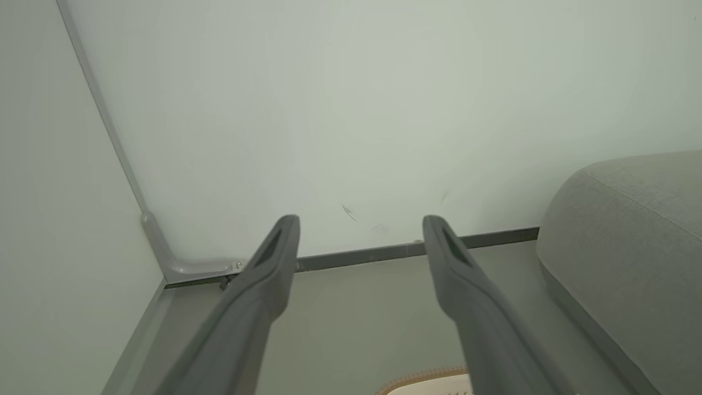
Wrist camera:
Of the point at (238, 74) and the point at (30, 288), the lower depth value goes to the point at (30, 288).
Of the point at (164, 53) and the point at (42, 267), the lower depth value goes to the point at (42, 267).
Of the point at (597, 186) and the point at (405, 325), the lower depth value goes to the point at (597, 186).
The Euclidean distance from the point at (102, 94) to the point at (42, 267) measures 36cm.
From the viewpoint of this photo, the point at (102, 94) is 64cm away.
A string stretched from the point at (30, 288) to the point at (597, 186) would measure 92cm.
